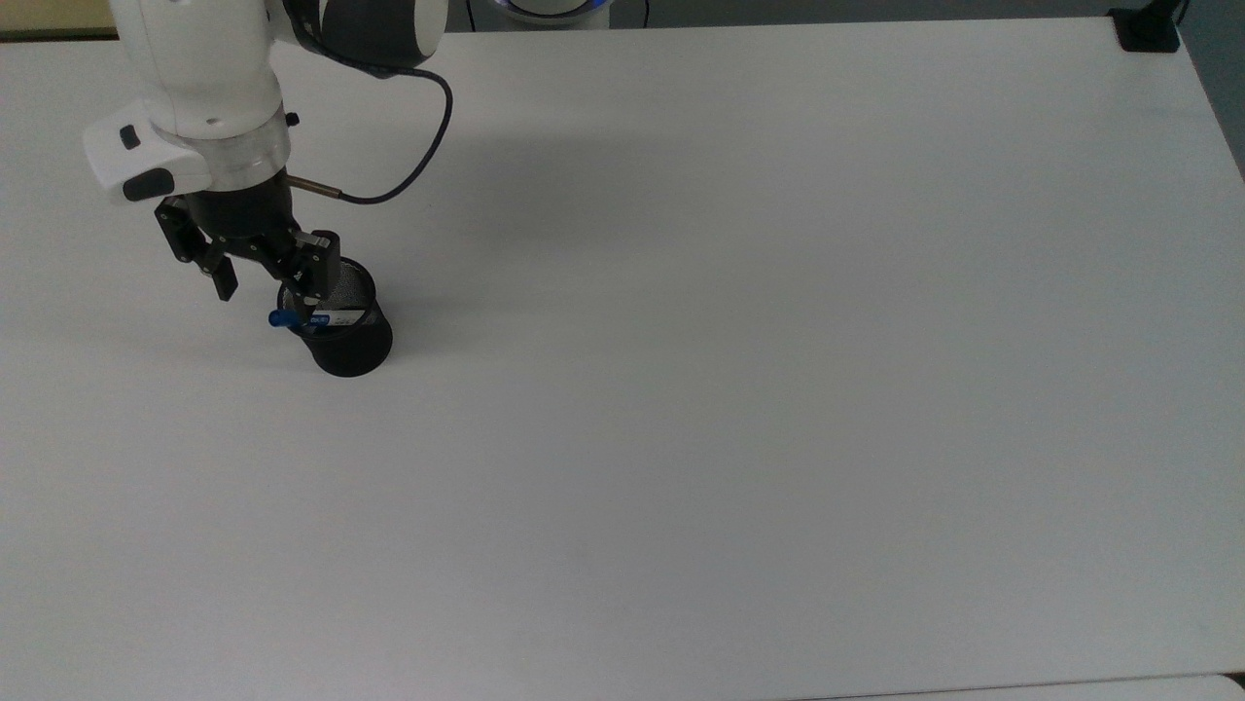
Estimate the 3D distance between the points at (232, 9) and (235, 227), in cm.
18.0
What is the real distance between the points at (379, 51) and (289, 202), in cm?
15.9
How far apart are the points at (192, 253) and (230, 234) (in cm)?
10.2
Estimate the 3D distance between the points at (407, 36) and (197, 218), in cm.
21.5
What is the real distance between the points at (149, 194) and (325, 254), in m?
0.135
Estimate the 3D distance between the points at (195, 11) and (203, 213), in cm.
17.8
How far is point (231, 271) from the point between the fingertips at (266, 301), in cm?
3.8
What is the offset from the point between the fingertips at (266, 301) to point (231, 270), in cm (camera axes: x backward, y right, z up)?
1.0, -2.7, 2.7
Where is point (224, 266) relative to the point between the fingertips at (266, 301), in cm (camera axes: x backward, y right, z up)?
2.5, -2.6, 2.9
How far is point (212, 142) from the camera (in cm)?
56.9
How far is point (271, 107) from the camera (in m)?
0.588
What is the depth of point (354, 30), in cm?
56.8
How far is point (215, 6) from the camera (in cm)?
50.3
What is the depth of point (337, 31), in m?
0.571
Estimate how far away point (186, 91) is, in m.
0.537
